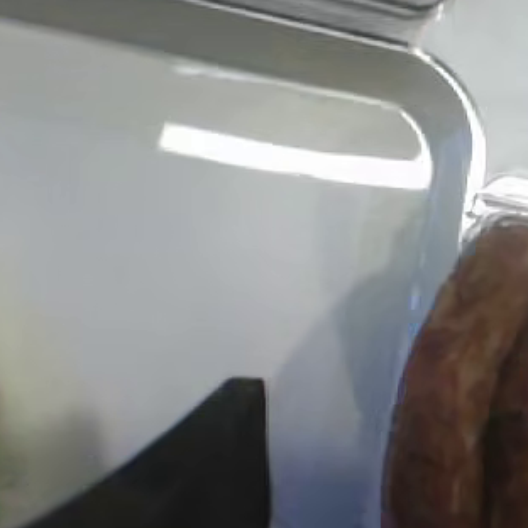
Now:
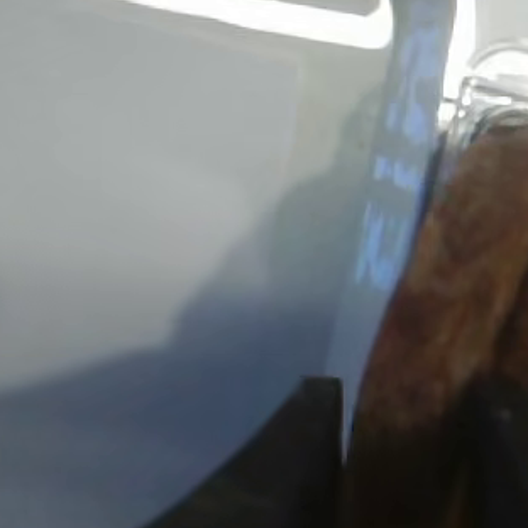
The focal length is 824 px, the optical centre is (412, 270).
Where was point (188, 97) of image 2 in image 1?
[285, 219]
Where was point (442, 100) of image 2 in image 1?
[464, 213]
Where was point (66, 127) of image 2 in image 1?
[201, 243]
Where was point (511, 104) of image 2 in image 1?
[508, 211]
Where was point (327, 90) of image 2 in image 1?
[383, 211]
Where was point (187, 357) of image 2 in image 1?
[280, 410]
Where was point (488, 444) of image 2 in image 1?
on the gripper
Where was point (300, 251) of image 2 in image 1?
[364, 329]
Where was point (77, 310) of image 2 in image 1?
[203, 374]
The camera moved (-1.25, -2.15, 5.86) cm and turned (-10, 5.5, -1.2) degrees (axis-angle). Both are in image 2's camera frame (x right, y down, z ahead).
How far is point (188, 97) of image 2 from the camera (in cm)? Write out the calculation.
Same point in image 1: (285, 219)
Lens distortion: small
Without the rotation = (285, 219) rotated by (10, -5.5, 1.2) degrees = (200, 65)
Parallax in y = 65 - 97 = -32 px
Pixels from centre = 65 - 270 = -205 px
Depth = (focal length * move down - pixels from centre * move ahead) / parallax = (824 * (-2.15) - (-205) * 5.86) / (-32) = (-1771.6 - (-1201.3)) / (-32) = -570.3 / (-32) = 17.8 cm
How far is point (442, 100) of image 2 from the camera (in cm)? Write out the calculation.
Same point in image 1: (464, 213)
Lens distortion: small
Without the rotation = (464, 213) rotated by (10, -5.5, 1.2) degrees = (388, 66)
Parallax in x = 388 - 442 = -54 px
Pixels from centre = 388 - 412 = -24 px
Depth = (focal length * move right - pixels from centre * move ahead) / parallax = (824 * (-1.25) - (-24) * 5.86) / (-54) = (-1030 - (-140.64)) / (-54) = -889.36 / (-54) = 16.5 cm
